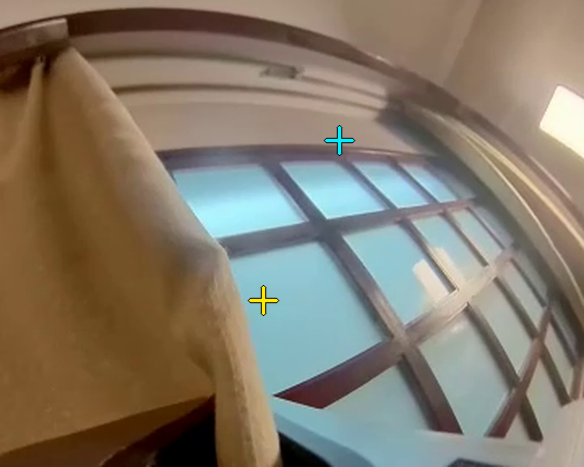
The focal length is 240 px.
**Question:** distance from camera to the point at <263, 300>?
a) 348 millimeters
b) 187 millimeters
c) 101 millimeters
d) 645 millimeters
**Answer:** a

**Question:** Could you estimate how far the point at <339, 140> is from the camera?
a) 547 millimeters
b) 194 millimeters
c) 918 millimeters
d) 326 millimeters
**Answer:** c

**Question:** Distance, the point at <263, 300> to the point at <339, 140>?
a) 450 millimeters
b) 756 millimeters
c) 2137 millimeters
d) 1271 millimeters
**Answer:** b

